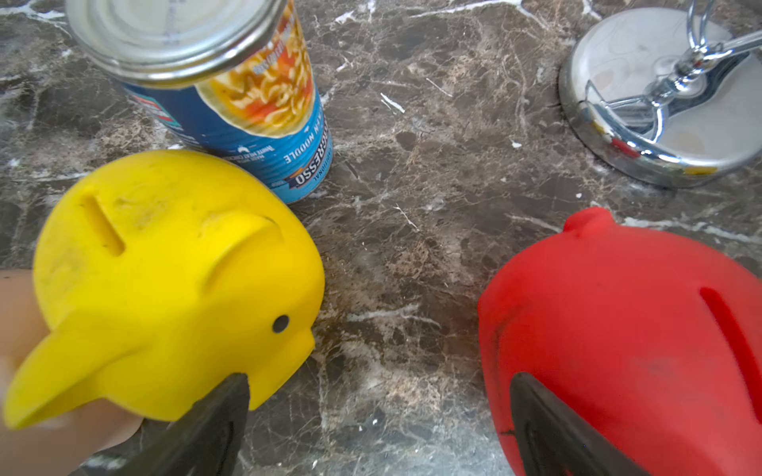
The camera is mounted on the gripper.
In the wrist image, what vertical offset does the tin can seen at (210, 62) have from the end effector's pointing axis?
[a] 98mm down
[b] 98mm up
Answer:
b
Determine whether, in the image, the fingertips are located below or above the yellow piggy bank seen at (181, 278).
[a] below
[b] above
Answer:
a
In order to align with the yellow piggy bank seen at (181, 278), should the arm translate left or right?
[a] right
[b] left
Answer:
b
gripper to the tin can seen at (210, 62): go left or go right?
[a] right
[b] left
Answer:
b
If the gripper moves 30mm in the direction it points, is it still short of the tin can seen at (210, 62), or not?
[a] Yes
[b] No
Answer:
a
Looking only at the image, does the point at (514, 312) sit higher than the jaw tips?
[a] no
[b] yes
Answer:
b
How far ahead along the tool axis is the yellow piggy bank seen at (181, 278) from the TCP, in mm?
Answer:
6mm
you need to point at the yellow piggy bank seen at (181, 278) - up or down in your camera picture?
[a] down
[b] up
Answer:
b
